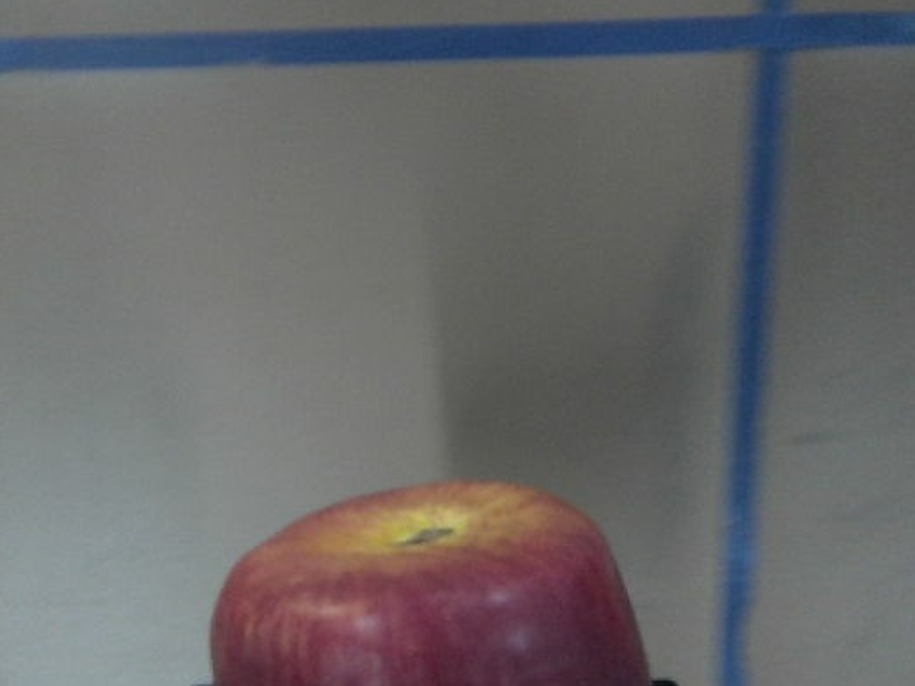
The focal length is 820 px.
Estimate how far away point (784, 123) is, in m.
0.240
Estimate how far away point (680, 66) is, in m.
0.239
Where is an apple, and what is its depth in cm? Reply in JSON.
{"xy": [431, 679], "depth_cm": 12.2}
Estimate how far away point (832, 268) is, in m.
0.244
